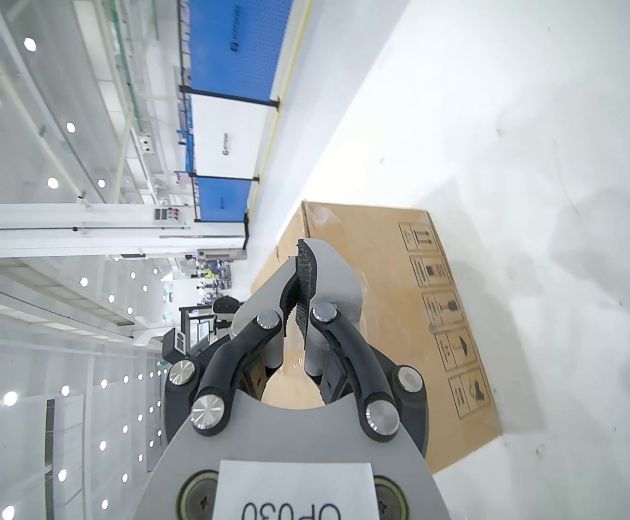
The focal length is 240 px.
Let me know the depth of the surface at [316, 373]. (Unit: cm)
9.6 cm
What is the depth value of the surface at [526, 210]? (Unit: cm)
18.3 cm
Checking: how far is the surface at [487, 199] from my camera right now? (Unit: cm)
21.4 cm
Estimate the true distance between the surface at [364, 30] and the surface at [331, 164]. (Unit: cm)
149.6 cm
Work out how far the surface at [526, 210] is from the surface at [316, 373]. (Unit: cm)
21.9 cm
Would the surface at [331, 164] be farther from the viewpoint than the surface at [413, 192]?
Yes
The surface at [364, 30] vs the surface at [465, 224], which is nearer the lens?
The surface at [465, 224]
